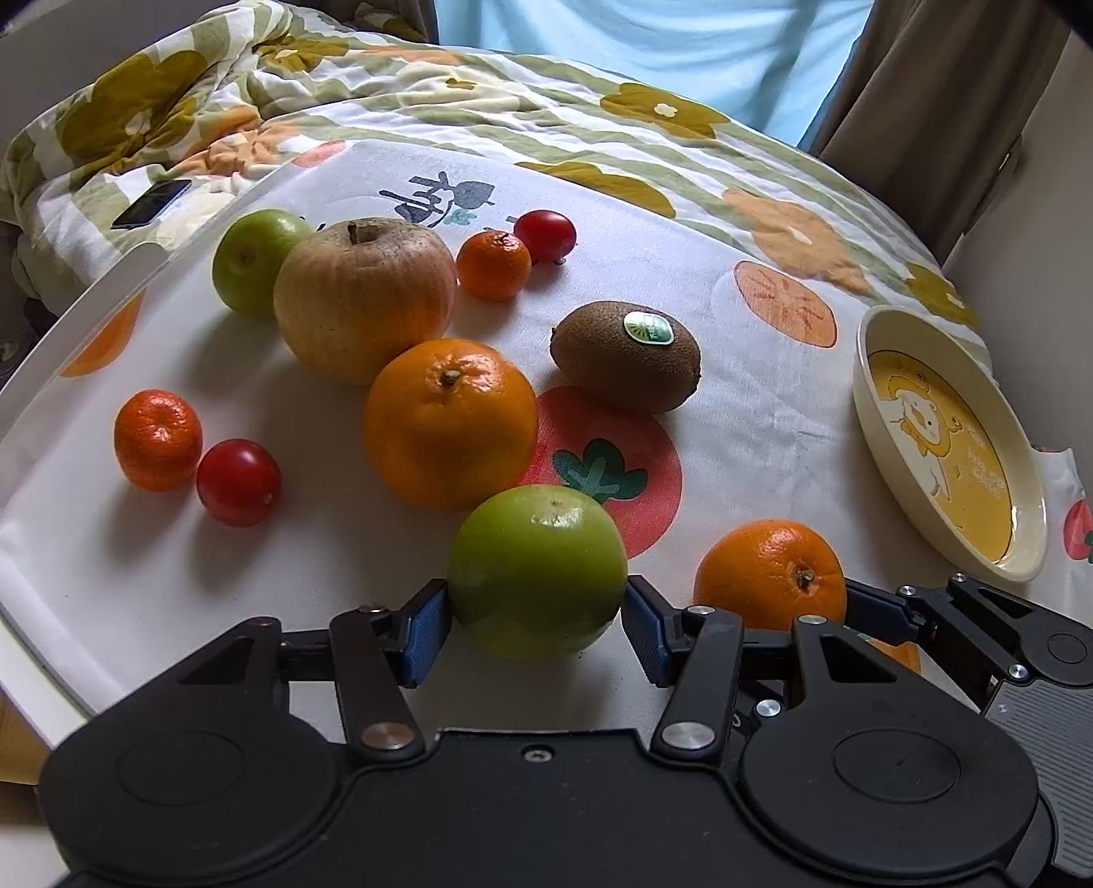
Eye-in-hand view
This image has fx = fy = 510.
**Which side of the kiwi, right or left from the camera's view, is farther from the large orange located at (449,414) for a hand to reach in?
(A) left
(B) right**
B

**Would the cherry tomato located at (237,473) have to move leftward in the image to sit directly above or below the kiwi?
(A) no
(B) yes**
A

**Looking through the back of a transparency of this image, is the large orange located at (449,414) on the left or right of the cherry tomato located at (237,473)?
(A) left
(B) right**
A

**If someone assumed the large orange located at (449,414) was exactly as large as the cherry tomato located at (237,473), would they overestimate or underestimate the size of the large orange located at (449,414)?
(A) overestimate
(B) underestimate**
B

